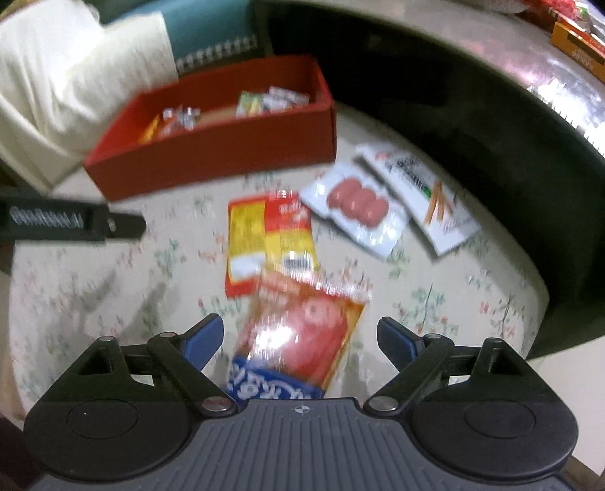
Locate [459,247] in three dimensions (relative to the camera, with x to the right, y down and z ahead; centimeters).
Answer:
(14.2, -0.8, 22.6)

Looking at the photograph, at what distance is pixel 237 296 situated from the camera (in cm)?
22.3

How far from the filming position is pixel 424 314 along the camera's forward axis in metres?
0.20

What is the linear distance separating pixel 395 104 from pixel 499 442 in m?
0.31

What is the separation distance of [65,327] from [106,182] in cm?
17.2

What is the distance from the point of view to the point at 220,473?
36mm

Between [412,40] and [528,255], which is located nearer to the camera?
[412,40]

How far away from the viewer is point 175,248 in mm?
252

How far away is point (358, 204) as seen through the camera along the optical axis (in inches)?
9.33

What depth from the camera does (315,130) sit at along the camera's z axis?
24.5 centimetres

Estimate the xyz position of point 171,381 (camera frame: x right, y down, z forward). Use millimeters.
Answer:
(-36, 35, 68)

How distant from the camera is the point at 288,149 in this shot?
261mm

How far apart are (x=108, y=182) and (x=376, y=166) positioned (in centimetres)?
29.4

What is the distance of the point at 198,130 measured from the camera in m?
0.23

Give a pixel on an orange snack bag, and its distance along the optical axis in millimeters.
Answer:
(303,332), 131 millimeters

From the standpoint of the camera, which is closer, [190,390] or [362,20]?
[190,390]

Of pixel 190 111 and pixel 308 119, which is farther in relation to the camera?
pixel 190 111

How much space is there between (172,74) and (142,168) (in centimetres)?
21.0
